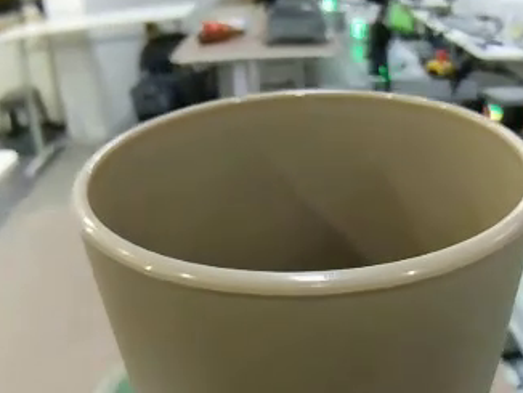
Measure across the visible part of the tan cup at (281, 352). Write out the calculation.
Real size ≈ 5.9 cm
Edges: (122, 352), (499, 352)
Size in pixels = 499 − 122 = 377 px
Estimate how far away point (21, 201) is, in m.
2.880
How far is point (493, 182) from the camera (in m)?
0.103
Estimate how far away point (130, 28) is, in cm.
361.9
